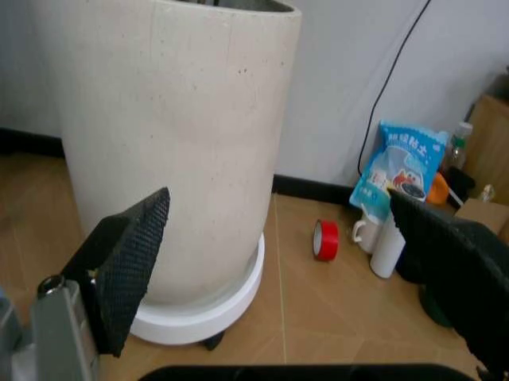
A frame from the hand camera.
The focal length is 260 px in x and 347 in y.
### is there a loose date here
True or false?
False

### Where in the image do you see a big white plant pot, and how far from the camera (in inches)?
[176, 143], 13in

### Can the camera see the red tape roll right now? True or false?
True

